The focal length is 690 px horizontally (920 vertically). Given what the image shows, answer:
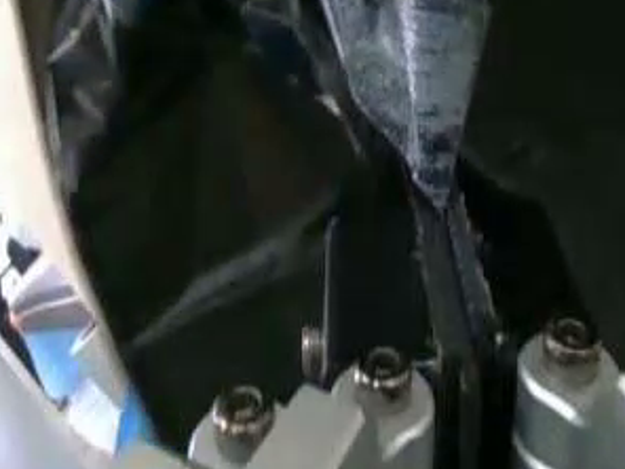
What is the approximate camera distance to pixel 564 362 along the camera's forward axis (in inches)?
3.61

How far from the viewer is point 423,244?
119mm

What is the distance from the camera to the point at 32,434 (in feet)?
4.200

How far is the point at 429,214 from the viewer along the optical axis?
126mm
